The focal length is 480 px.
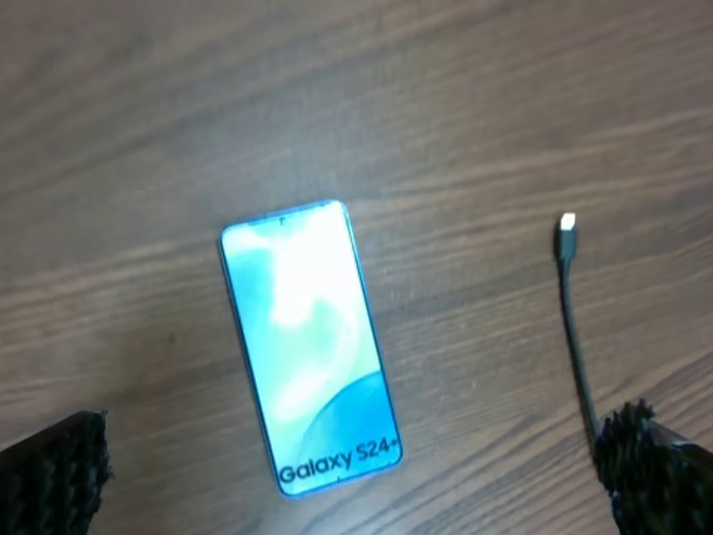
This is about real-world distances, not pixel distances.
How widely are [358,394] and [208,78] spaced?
203 millimetres

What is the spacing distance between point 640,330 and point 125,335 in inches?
12.90

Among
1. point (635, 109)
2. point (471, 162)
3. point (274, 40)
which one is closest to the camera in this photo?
point (274, 40)

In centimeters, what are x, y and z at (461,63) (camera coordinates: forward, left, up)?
(31.2, -6.7, 13.1)

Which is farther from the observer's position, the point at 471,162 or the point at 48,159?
the point at 471,162

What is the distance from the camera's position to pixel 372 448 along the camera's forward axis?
0.912 ft

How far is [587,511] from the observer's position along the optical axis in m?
0.315

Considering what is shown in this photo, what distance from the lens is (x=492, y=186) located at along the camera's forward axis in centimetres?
31.2

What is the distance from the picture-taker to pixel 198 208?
272 mm

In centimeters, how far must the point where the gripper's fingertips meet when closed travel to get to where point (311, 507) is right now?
21.2

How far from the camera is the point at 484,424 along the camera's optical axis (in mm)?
303

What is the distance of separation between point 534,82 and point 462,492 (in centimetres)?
26.8

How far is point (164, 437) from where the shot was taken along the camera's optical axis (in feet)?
0.861

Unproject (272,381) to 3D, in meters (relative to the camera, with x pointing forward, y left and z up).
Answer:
(0.269, 0.047, -0.064)

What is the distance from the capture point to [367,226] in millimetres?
293

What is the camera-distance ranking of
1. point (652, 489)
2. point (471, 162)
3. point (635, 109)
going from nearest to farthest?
point (652, 489), point (471, 162), point (635, 109)

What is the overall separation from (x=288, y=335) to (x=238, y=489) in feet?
0.302

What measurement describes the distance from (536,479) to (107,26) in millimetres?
376

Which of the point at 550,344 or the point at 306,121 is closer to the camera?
the point at 306,121

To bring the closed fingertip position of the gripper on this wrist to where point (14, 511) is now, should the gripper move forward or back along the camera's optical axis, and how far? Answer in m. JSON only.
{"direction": "back", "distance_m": 0.027}

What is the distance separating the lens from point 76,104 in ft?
0.857

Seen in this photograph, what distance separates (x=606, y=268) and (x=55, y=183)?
343 millimetres

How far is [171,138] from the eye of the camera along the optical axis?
0.890 feet

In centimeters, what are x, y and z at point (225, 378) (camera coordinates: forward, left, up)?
(27.1, 7.5, -6.3)

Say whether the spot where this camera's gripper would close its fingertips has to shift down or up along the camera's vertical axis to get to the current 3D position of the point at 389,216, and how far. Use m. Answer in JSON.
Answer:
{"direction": "up", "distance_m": 0.065}

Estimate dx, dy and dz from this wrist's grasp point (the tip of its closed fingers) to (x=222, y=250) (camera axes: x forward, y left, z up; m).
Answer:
(0.175, 0.072, 0.044)

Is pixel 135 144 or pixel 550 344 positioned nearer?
pixel 135 144
